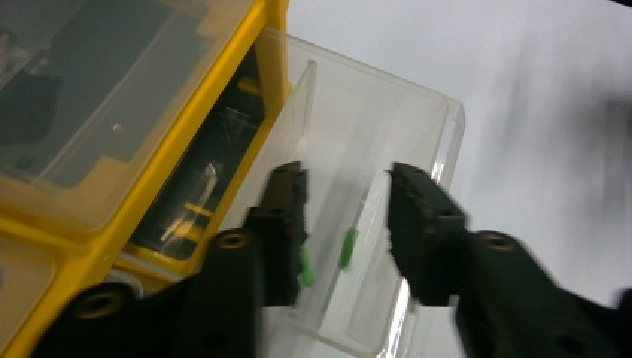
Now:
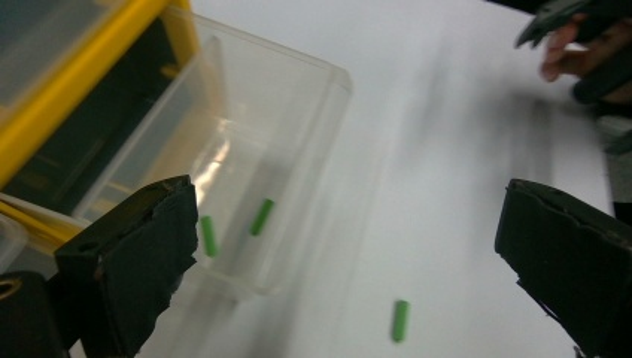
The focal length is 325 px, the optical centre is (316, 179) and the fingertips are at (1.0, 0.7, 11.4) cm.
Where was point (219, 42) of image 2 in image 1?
[316, 66]
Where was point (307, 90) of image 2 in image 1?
[407, 117]
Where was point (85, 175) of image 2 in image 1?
[168, 196]
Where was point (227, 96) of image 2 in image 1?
[310, 114]
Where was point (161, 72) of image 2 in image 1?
[238, 86]
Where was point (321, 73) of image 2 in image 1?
[429, 103]
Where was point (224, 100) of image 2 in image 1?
[307, 119]
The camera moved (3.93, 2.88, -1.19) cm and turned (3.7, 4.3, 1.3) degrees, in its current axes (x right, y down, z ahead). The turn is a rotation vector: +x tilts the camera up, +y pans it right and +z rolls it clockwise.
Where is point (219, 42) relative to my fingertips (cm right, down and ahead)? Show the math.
Same point in image 1: (316, 66)
Lens distortion: small
With the camera's turn undone = (316, 66) rotated by (-3.7, -4.3, -1.3) degrees = (290, 89)
Parallax in x = 290 - 219 = 71 px
Pixels from centre = 290 - 316 = -26 px
Depth = (focal length × move right - pixels from centre × move ahead) / parallax = (325 × 3.93 - (-26) × (-1.19)) / 71 = (1277.25 - 30.94) / 71 = 1246.31 / 71 = 17.6 cm
Right of the camera = (x - centre x) × depth / focal length = (219 - 316) × 17.6 / 325 = -5.3 cm
Down from the camera = (y - centre y) × depth / focal length = (42 - 179) × 17.6 / 325 = -7.4 cm
Offset = (right, down, depth) - fingertips = (-5.3, -7.4, 17.6) - (1.0, 0.7, 11.4) = (-6.3, -8.1, 6.2) cm
Would closing now pinch that exact spot? no
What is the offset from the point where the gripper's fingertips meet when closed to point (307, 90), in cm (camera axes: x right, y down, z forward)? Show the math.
Same point in image 1: (407, 117)
Lens distortion: small
With the camera's turn undone = (407, 117) rotated by (-3.7, -4.3, -1.3) degrees = (379, 138)
Parallax in x = 379 - 307 = 72 px
Pixels from centre = 379 - 316 = 63 px
Depth = (focal length × move right - pixels from centre × move ahead) / parallax = (325 × 3.93 - 63 × (-1.19)) / 72 = (1277.25 - (-74.97)) / 72 = 1352.22 / 72 = 18.8 cm
Right of the camera = (x - centre x) × depth / focal length = (307 - 316) × 18.8 / 325 = -0.5 cm
Down from the camera = (y - centre y) × depth / focal length = (90 - 179) × 18.8 / 325 = -5.1 cm
Offset = (right, down, depth) - fingertips = (-0.5, -5.1, 18.8) - (1.0, 0.7, 11.4) = (-1.5, -5.8, 7.4) cm
Would closing now pinch that exact spot? no
